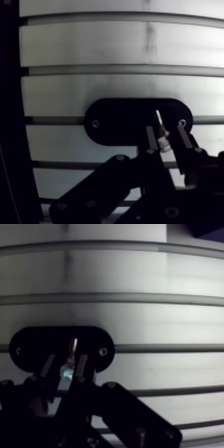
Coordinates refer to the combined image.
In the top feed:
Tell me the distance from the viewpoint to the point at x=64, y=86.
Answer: Approximately 21.5 cm.
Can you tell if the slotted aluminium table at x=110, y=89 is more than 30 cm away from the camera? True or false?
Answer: False
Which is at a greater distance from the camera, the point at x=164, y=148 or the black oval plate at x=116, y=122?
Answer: The black oval plate at x=116, y=122 is further.
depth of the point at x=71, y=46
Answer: It's 20.5 cm away.
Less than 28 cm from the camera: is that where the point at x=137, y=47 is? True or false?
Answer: True
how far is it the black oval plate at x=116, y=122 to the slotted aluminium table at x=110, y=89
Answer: I get 3.1 cm.
